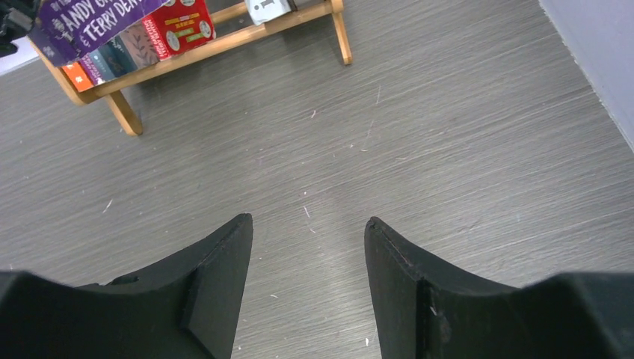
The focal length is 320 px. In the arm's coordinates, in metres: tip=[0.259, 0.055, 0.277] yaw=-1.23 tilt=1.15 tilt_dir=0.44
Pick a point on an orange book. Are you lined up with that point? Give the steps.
Orange book: at (82, 81)
Going straight down, the gripper lands at: (359, 253)
Gap right in the image ≈ -0.317 m
Gap up in the image ≈ 0.205 m
Image right, in the arm's axes = (cos(yaw), sin(yaw)) = (cos(-1.23), sin(-1.23)) = (0.334, -0.942)
Image up, in the arm's axes = (-sin(yaw), cos(yaw)) = (0.942, 0.334)
Move = gap right × image right + gap up × image up = -0.317 × (0.334, -0.942) + 0.205 × (0.942, 0.334) = (0.087, 0.367) m
New position = tip + move = (0.259, 0.055) + (0.087, 0.367) = (0.346, 0.422) m
Length of the move = √(0.087² + 0.367²) = 0.377 m
Lined up (within 0.02 m)? 0.377 ≥ 0.02, so no
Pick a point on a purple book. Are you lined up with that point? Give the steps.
Purple book: at (78, 24)
Going straight down, the gripper lands at: (359, 253)
Gap right in the image ≈ -0.167 m
Gap up in the image ≈ 0.147 m
Image right, in the arm's axes = (cos(yaw), sin(yaw)) = (cos(-1.23), sin(-1.23)) = (0.334, -0.942)
Image up, in the arm's axes = (-sin(yaw), cos(yaw)) = (0.942, 0.334)
Move = gap right × image right + gap up × image up = -0.167 × (0.334, -0.942) + 0.147 × (0.942, 0.334) = (0.083, 0.206) m
New position = tip + move = (0.259, 0.055) + (0.083, 0.206) = (0.342, 0.261) m
Length of the move = √(0.083² + 0.206²) = 0.222 m
Lined up (within 0.02 m)? 0.222 ≥ 0.02, so no
